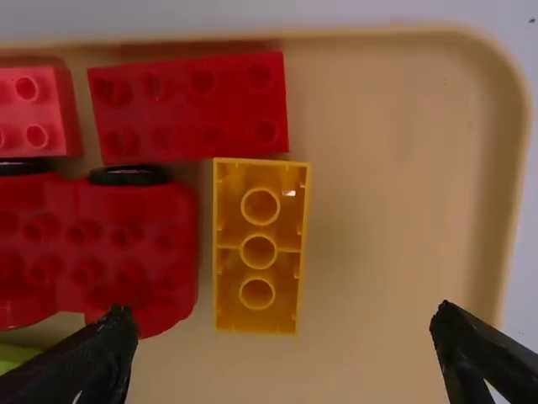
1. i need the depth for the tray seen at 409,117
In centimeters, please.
Approx. 12.2cm
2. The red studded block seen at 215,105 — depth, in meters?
Approx. 0.106m
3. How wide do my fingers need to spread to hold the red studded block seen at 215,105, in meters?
Approx. 0.032m
